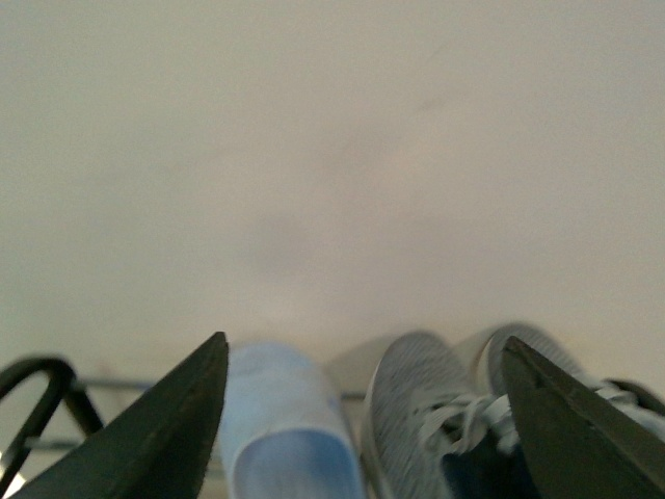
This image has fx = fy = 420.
Which one is closer to the lens, the point at (x=120, y=318) or the point at (x=573, y=427), in this image?
The point at (x=573, y=427).
Which one is closer to the lens, the point at (x=139, y=205) or the point at (x=596, y=482), in this image?
The point at (x=596, y=482).
From where this photo was taken, how far away is the point at (x=160, y=224) (inches)?
11.5 inches.
please estimate depth for the point at (x=431, y=207)
(Unit: inches)
11.3 inches.
What is the depth value of the point at (x=403, y=428) (inches)?
10.8 inches.
